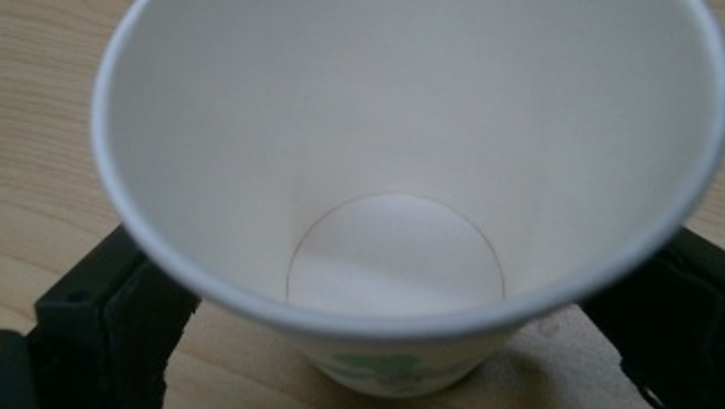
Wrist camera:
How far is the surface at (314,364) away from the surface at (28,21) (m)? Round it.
0.19 m.
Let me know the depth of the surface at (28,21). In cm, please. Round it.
20 cm.
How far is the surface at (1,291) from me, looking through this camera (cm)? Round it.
13 cm.
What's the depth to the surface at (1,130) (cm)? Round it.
16 cm.
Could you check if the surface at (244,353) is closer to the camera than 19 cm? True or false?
True.
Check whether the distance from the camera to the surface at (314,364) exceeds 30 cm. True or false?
False.
